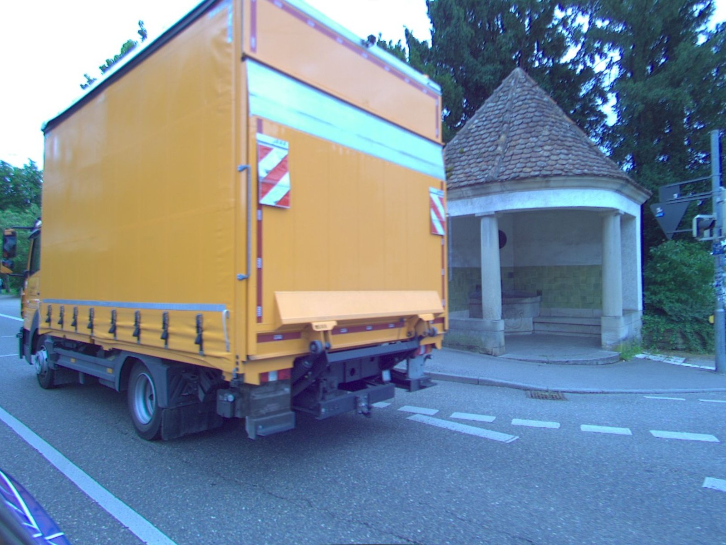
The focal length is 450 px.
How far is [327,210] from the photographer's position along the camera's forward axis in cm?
257

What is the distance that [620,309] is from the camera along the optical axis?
8.62 metres

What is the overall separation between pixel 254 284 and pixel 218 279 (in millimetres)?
534

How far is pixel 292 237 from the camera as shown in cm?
253

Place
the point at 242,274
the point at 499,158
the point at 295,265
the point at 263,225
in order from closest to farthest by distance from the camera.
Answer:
the point at 295,265 → the point at 263,225 → the point at 242,274 → the point at 499,158

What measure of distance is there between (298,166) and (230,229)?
2.53ft

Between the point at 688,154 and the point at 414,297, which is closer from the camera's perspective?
the point at 414,297

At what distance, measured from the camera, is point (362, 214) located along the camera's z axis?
8.99 feet

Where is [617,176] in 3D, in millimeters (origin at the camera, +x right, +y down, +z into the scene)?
(4639, -1704, 8113)

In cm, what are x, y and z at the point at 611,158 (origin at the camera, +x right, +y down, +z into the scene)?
(478, -213, 858)

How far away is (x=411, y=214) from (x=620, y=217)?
287 inches

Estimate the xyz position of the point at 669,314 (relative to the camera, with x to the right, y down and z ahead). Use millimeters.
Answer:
(7058, 929, 10242)

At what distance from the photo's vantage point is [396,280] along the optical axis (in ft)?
9.80

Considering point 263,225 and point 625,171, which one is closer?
point 263,225

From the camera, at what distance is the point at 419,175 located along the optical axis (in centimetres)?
323

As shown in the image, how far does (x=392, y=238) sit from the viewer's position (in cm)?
297

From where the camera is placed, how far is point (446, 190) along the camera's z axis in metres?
3.54

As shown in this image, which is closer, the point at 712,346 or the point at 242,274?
the point at 242,274

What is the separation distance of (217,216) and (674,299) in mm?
10825

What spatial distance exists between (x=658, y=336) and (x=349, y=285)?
9.90 m

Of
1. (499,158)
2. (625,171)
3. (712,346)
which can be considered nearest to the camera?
(499,158)

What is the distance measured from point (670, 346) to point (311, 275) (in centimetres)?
1032

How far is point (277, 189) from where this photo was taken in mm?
2678
